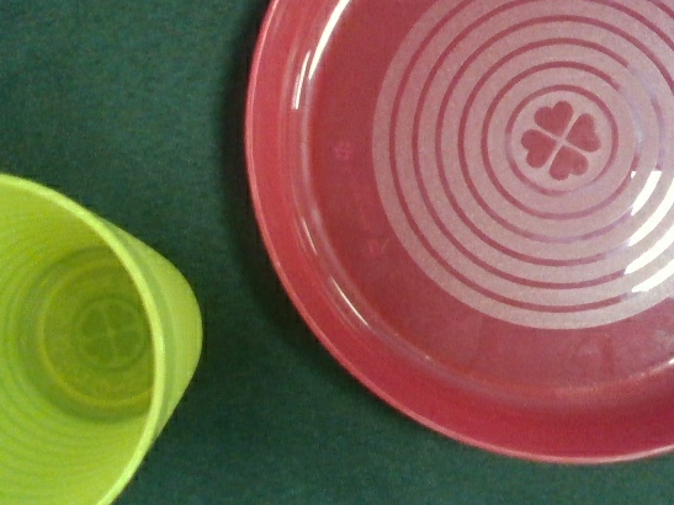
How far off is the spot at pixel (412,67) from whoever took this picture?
9.0 inches.

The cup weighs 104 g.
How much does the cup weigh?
104 g

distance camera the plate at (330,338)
8.5 inches.

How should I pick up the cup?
Grip it gently by the sides or rim, without squeezing hard enough to bend it.

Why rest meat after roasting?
Resting helps the meat hold on to its juices when it is cut.

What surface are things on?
A dark green surface

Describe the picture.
A lime-yellow cup and a shiny red plate with pale rings and a four-leaf clover design sit on a dark green surface, both partly out of frame.

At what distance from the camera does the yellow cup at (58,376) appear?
9.1 inches.

